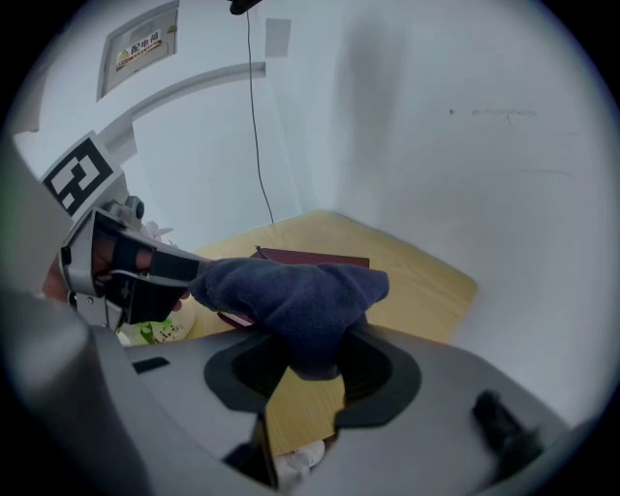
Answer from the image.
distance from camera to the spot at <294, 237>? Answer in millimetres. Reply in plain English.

Depth: 437 mm.

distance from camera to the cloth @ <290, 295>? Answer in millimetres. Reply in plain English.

Depth: 83 mm.

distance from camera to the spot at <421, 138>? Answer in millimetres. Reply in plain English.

Depth: 189 mm.

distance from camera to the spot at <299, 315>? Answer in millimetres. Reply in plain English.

Depth: 78 mm.

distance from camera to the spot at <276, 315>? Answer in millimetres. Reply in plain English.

Depth: 79 mm.

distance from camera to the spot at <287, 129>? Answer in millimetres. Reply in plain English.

Depth: 549 mm.

